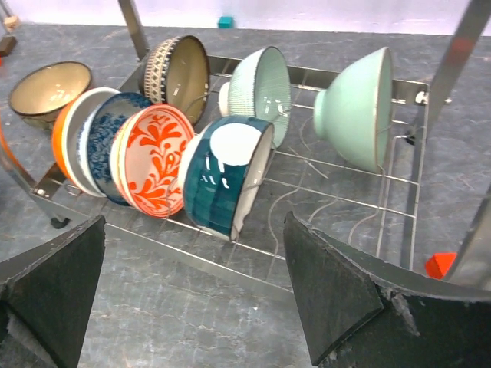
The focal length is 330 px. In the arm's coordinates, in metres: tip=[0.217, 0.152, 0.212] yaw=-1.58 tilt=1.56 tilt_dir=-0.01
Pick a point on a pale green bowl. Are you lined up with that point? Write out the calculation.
Pale green bowl: pixel (353, 103)
Where the gripper would land if lowered vertically: (230, 337)
Gap right in the picture ≈ 0.129 m
Gap up in the picture ≈ 0.157 m
Picture right, in the arm's axes = (cos(yaw), sin(yaw)) = (cos(-1.58), sin(-1.58)) = (-0.009, -1.000)
Picture up, in the arm's axes = (-sin(yaw), cos(yaw)) = (1.000, -0.009)
Move = gap right × picture right + gap up × picture up = 0.129 × (-0.009, -1.000) + 0.157 × (1.000, -0.009) = (0.156, -0.130) m
Target = tip + move = (0.217, 0.152) + (0.156, -0.130) = (0.373, 0.022) m
Length of the move = √(0.156² + (-0.130)²) = 0.203 m
Lined up (within 0.02 m)? 0.203 ≥ 0.02, so no
